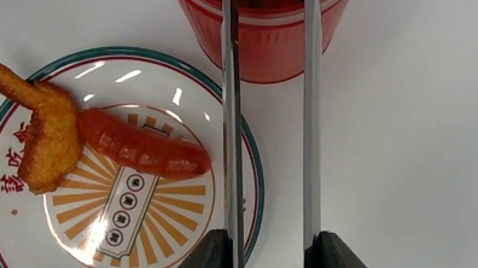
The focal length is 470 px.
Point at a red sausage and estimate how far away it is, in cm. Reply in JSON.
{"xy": [135, 147], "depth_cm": 31.5}
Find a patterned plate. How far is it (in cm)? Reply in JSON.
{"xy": [79, 248], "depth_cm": 33.8}
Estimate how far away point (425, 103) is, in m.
0.349
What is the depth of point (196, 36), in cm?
33.4
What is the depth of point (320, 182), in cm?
34.7
